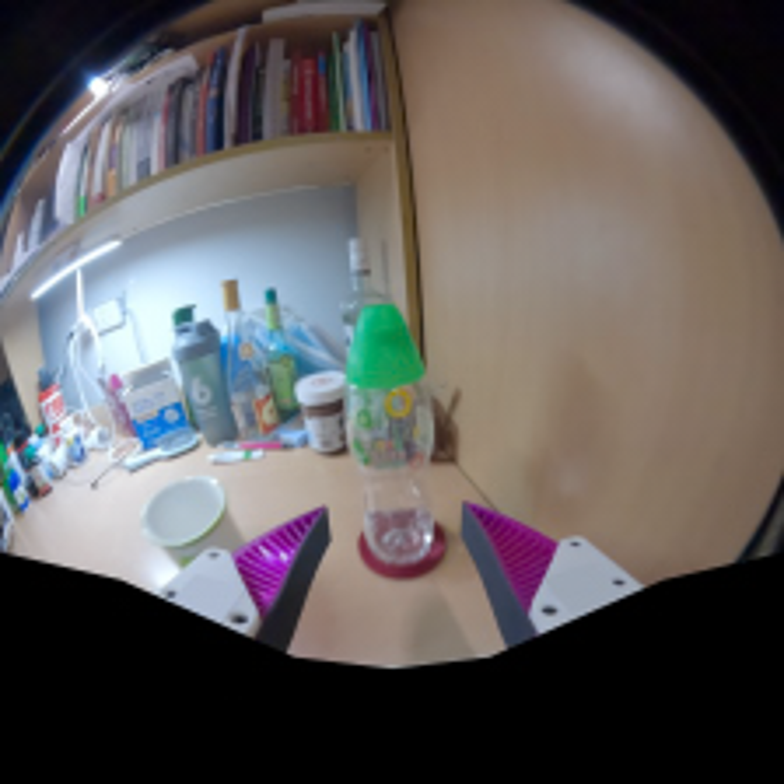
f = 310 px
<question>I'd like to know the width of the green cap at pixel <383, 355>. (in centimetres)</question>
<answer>Close to 4.0 cm.</answer>
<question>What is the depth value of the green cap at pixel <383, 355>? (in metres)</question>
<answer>Around 0.185 m.</answer>
